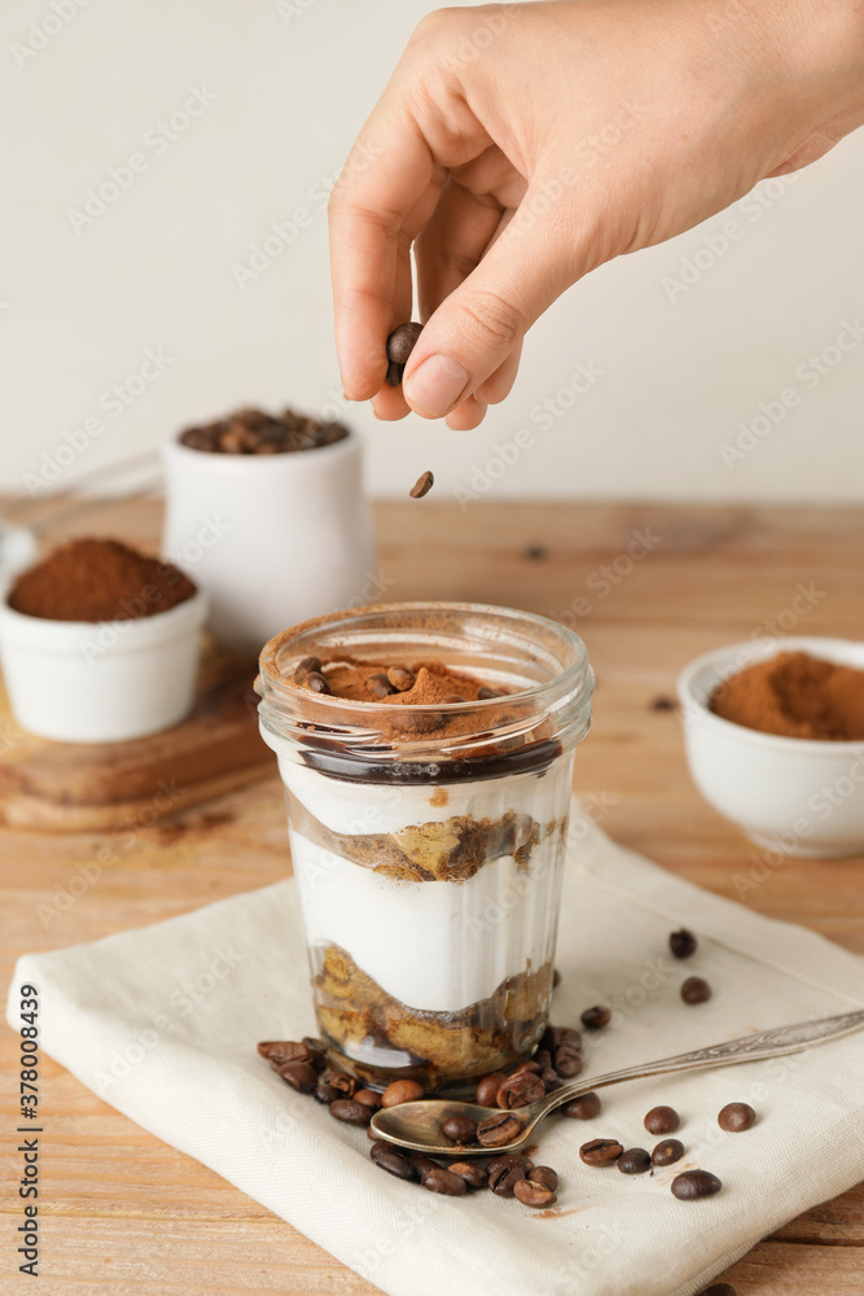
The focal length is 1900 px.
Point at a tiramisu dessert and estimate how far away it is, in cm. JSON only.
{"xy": [429, 826], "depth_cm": 45.7}
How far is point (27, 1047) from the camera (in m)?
0.51
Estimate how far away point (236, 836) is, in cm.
63.2
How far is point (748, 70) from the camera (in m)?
0.48
